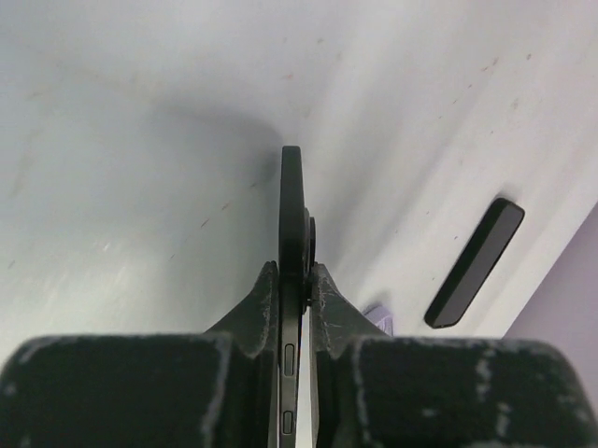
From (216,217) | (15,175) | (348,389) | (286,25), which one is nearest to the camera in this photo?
(348,389)

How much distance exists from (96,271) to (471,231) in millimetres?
317

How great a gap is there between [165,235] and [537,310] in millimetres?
805

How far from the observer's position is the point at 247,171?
0.506ft

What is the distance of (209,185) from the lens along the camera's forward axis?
14.6 cm

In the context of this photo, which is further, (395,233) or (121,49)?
(395,233)

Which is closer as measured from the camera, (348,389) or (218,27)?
(348,389)

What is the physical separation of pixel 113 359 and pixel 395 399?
0.026 meters

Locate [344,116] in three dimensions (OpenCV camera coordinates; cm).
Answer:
(2.1, -5.0, 17.3)

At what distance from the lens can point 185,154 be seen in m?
0.134

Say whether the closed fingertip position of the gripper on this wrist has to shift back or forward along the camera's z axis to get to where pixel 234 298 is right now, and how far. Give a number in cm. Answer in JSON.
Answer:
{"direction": "forward", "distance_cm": 3.6}

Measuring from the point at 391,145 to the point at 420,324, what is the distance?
0.239 m

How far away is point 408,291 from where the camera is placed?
1.046ft

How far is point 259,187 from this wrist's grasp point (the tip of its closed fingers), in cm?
3.9

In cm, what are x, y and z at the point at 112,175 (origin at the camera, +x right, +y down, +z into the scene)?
(-6.2, -1.6, 12.2)

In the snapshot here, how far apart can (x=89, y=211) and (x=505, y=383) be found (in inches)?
5.04

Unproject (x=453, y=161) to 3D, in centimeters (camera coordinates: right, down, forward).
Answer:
(10.9, -4.4, 26.0)

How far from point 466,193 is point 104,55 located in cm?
27.4

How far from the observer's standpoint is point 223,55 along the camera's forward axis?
0.412 feet

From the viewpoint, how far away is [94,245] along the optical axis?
12.9 centimetres

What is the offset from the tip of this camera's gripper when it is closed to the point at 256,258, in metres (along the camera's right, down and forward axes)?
(-0.020, 0.000, 0.033)

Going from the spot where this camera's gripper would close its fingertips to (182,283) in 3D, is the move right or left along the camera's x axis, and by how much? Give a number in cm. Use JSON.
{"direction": "left", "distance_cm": 5.0}

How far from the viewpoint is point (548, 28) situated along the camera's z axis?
0.834 feet

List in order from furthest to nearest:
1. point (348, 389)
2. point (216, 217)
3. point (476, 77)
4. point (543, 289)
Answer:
1. point (543, 289)
2. point (476, 77)
3. point (216, 217)
4. point (348, 389)

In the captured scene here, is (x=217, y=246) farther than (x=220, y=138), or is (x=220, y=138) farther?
(x=217, y=246)

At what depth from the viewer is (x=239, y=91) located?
0.135 metres

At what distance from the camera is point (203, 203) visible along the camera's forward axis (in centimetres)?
14.8
